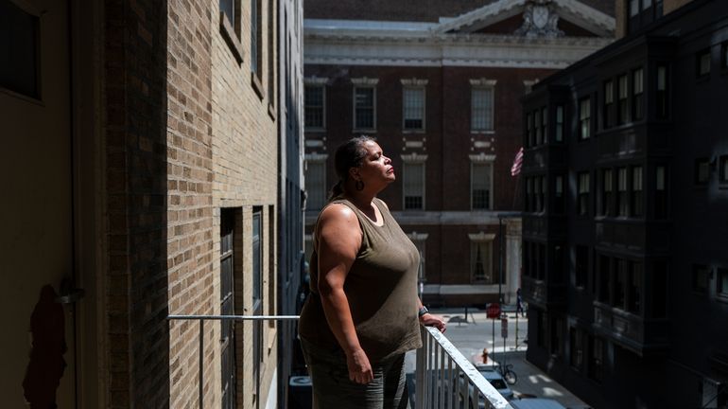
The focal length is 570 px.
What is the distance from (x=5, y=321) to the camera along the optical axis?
6.98 feet

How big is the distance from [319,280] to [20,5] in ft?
5.50

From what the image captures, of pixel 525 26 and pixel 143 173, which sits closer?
pixel 143 173

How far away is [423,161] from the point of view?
3725 centimetres

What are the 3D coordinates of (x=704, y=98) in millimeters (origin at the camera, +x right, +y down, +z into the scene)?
(10072, -3115, 16875)

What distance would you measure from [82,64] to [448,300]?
3549 cm

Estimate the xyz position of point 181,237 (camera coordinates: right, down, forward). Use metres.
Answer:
(-1.17, 0.21, 3.64)

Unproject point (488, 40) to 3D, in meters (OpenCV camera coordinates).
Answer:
(7.93, -10.46, 36.41)

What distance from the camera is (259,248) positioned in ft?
28.5

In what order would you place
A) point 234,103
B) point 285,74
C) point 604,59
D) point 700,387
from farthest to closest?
point 604,59 → point 700,387 → point 285,74 → point 234,103

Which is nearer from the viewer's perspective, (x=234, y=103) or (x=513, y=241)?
(x=234, y=103)

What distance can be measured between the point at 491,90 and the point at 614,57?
675 inches

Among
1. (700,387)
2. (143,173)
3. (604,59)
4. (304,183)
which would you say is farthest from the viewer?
(304,183)

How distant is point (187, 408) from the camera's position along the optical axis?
386 cm

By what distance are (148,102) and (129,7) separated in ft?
1.63

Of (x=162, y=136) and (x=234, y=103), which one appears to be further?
(x=234, y=103)

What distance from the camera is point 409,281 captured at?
9.77ft

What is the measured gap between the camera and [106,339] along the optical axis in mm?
2736

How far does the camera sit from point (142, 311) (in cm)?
294

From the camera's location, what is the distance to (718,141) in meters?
16.2

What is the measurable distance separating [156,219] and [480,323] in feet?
106

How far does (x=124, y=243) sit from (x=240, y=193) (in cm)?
354

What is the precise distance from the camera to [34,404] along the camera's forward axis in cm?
231
